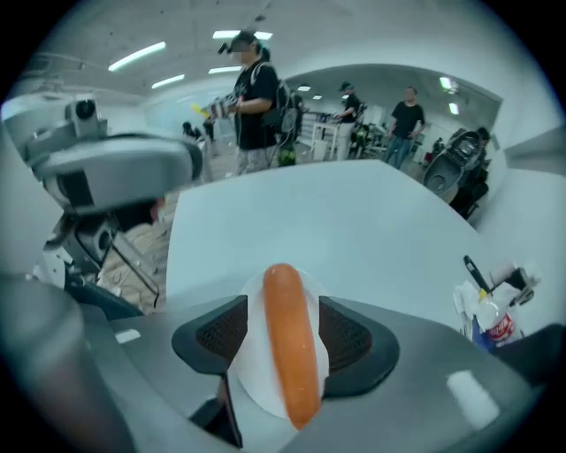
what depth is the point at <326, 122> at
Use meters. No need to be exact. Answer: 2.42 m
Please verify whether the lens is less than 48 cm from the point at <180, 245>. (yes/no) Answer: yes
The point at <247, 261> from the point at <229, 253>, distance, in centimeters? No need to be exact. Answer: 3 cm
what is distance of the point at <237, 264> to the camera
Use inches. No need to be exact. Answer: 8 in
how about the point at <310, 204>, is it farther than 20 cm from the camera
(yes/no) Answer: yes
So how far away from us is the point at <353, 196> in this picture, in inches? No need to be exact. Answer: 13 in
